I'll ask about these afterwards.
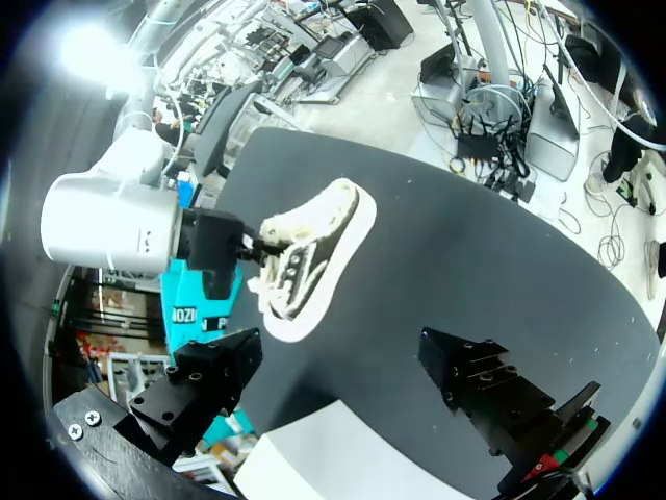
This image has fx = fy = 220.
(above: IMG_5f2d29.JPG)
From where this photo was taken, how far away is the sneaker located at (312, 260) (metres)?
approx. 0.267 metres
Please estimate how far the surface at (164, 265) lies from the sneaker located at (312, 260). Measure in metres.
approx. 0.178 metres
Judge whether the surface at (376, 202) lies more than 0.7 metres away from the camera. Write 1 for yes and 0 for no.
0
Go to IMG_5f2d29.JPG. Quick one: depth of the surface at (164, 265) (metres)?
approx. 0.182 metres
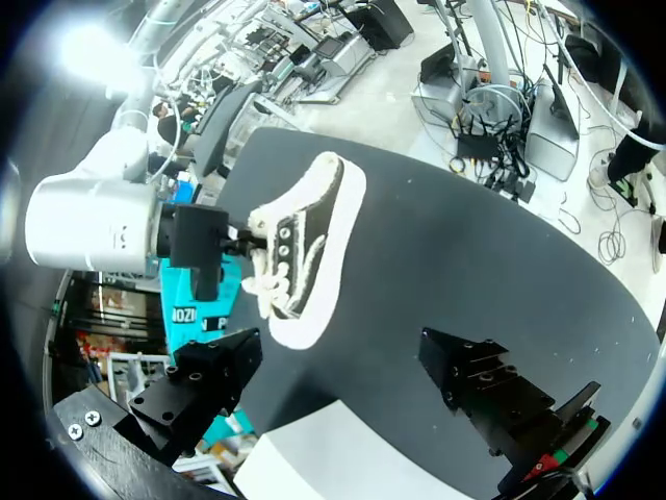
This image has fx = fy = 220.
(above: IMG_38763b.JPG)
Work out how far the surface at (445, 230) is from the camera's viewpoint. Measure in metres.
approx. 0.243 metres
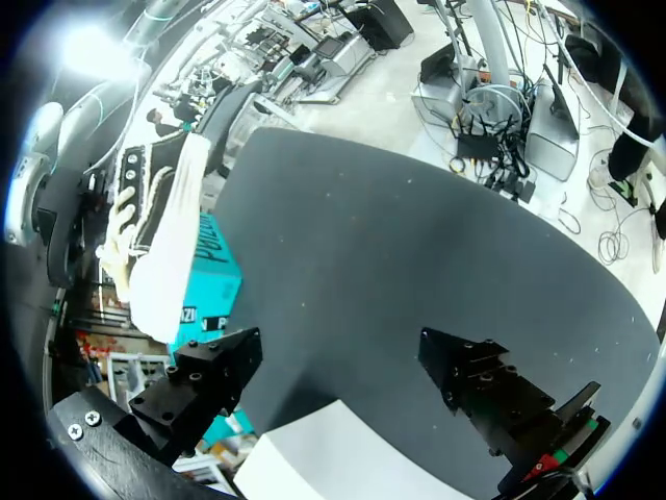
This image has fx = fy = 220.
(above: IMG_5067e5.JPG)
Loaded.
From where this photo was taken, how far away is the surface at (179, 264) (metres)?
approx. 0.146 metres
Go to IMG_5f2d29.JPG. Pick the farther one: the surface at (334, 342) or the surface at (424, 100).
the surface at (424, 100)
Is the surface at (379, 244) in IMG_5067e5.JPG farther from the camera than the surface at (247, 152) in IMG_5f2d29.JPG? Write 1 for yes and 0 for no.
0
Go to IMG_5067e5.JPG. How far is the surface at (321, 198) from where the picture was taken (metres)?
approx. 0.378 metres
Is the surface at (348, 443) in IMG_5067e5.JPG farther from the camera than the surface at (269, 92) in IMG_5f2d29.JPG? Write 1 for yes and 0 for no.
0
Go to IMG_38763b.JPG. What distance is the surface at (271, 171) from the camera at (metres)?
approx. 0.509 metres
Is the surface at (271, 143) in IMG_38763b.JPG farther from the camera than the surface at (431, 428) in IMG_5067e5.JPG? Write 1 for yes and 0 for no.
1
